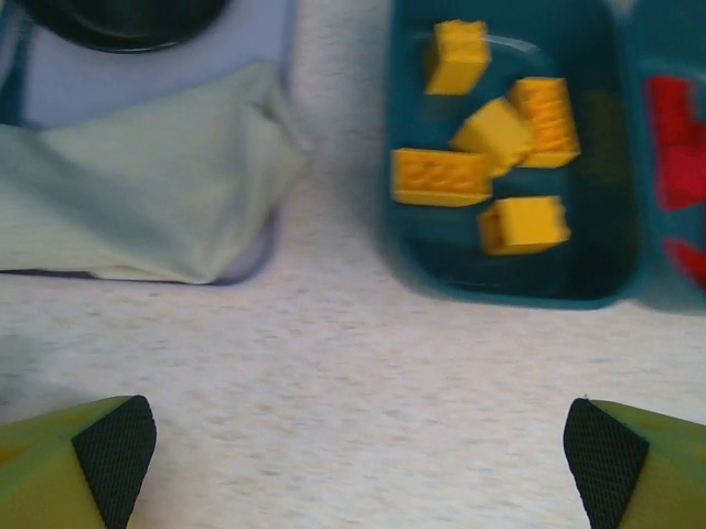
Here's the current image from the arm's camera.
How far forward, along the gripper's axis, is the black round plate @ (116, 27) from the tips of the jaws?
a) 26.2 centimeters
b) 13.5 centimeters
a
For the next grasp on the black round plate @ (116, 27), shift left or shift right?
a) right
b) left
b
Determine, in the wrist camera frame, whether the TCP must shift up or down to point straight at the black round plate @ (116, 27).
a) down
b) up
b
